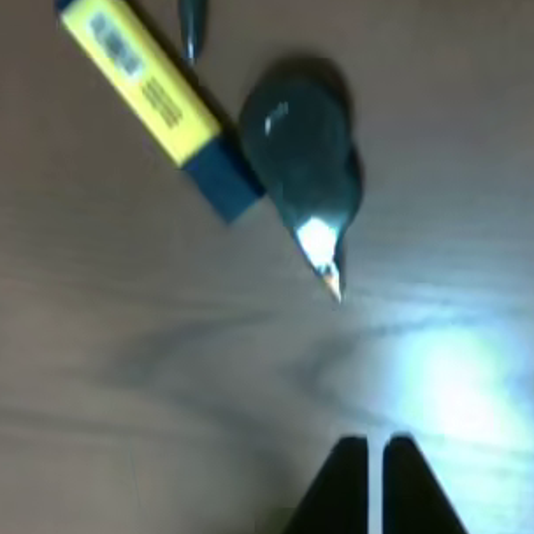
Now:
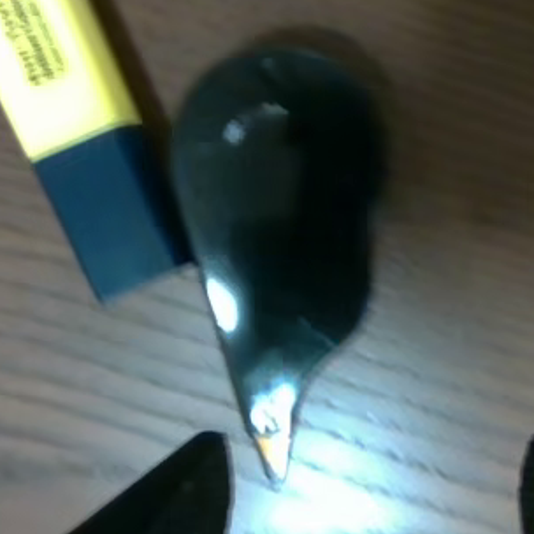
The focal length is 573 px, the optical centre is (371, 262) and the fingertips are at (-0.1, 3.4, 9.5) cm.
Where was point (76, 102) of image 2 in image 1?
[191, 130]
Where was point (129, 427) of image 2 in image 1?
[263, 292]
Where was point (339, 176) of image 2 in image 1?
[323, 130]
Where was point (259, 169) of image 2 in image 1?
[284, 138]
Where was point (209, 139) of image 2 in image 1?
[257, 130]
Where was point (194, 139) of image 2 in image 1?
[250, 132]
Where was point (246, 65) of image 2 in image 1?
[265, 89]
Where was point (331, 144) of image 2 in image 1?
[315, 115]
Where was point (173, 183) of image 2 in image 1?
[246, 157]
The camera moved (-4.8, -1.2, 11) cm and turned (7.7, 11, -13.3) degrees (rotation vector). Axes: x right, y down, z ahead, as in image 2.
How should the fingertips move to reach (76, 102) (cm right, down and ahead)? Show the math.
In image 1: (191, 130)
Lens distortion: small
With the camera's turn undone = (191, 130) rotated by (-7.7, -11, 13.3) degrees = (98, 149)
Shift in y = 149 - 102 = 47 px
Pixels from centre = 149 - 262 = -113 px
Depth = (focal length · move down - pixels from centre · move ahead) / shift = (573 · (-1.2) - (-113) · 11) / 47 = (-687.6 - (-1243)) / 47 = 555.4 / 47 = 11.8 cm
Right of the camera = (x - centre x) · depth / focal length = (76 - 371) · 11.8 / 573 = -6.1 cm
Down from the camera = (y - centre y) · depth / focal length = (102 - 262) · 11.8 / 573 = -3.3 cm
From the fingertips = (right, down, depth) - fingertips = (-6.1, -3.3, 11.8) - (-0.1, 3.4, 9.5) = (-6.0, -6.7, 2.3) cm
Would closing now pinch that exact spot? no
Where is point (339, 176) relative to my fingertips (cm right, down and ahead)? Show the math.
In image 1: (323, 130)
Lens distortion: small
With the camera's turn undone = (323, 130) rotated by (-7.7, -11, 13.3) degrees = (236, 186)
Shift in x = 236 - 339 = -103 px
Pixels from centre = 236 - 371 = -135 px
Depth = (focal length · move right - pixels from centre · move ahead) / shift = (573 · (-4.8) - (-135) · 11) / (-103) = (-2750.4 - (-1485)) / (-103) = -1265.4 / (-103) = 12.3 cm
Right of the camera = (x - centre x) · depth / focal length = (339 - 371) · 12.3 / 573 = -0.7 cm
Down from the camera = (y - centre y) · depth / focal length = (176 - 262) · 12.3 / 573 = -1.8 cm
From the fingertips = (right, down, depth) - fingertips = (-0.7, -1.8, 12.3) - (-0.1, 3.4, 9.5) = (-0.6, -5.2, 2.8) cm
Would closing now pinch that exact spot? no
